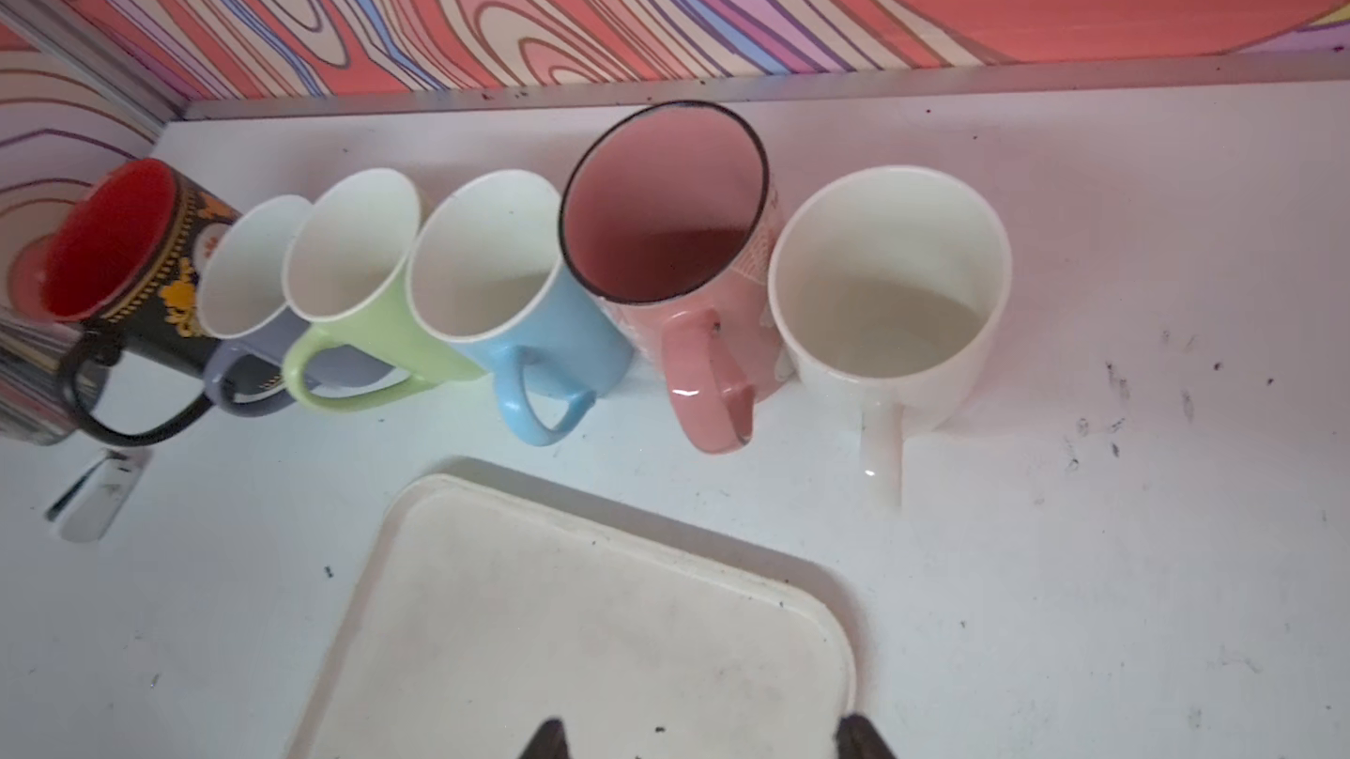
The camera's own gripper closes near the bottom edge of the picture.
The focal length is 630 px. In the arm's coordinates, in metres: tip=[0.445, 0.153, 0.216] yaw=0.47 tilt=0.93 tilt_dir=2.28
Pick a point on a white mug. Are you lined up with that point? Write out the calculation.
White mug: at (888, 383)
Going straight down, the gripper lands at: (828, 714)
Error right in the picture ≈ 0.040 m
Error up in the picture ≈ 0.094 m
Picture right, in the arm's axes = (cos(yaw), sin(yaw)) = (cos(0.47), sin(0.47)) = (0.892, 0.453)
Picture up, in the arm's axes = (-sin(yaw), cos(yaw)) = (-0.453, 0.892)
Move = error right * picture right + error up * picture up = 0.040 * (0.892, 0.453) + 0.094 * (-0.453, 0.892) = (-0.007, 0.102) m
Target = tip + move = (0.445, 0.153) + (-0.007, 0.102) = (0.438, 0.255) m
Distance to move = sqrt((-0.007)^2 + 0.102^2) = 0.102 m
Lined up (within 0.02 m)? 0.102 >= 0.02, so no
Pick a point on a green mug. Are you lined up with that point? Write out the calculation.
Green mug: at (356, 239)
Going straight down, the gripper lands at: (828, 714)
Error right in the picture ≈ -0.220 m
Error up in the picture ≈ 0.220 m
Picture right, in the arm's axes = (cos(yaw), sin(yaw)) = (cos(0.47), sin(0.47)) = (0.892, 0.453)
Picture up, in the arm's axes = (-sin(yaw), cos(yaw)) = (-0.453, 0.892)
Move = error right * picture right + error up * picture up = -0.220 * (0.892, 0.453) + 0.220 * (-0.453, 0.892) = (-0.296, 0.097) m
Target = tip + move = (0.445, 0.153) + (-0.296, 0.097) = (0.149, 0.250) m
Distance to move = sqrt((-0.296)^2 + 0.097^2) = 0.311 m
Lined up (within 0.02 m)? 0.311 >= 0.02, so no
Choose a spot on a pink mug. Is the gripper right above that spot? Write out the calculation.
Pink mug: at (668, 211)
Going straight down, the gripper lands at: (828, 714)
Error right in the picture ≈ -0.044 m
Error up in the picture ≈ 0.198 m
Picture right, in the arm's axes = (cos(yaw), sin(yaw)) = (cos(0.47), sin(0.47)) = (0.892, 0.453)
Picture up, in the arm's axes = (-sin(yaw), cos(yaw)) = (-0.453, 0.892)
Move = error right * picture right + error up * picture up = -0.044 * (0.892, 0.453) + 0.198 * (-0.453, 0.892) = (-0.129, 0.157) m
Target = tip + move = (0.445, 0.153) + (-0.129, 0.157) = (0.316, 0.310) m
Distance to move = sqrt((-0.129)^2 + 0.157^2) = 0.203 m
Lined up (within 0.02 m)? 0.203 >= 0.02, so no
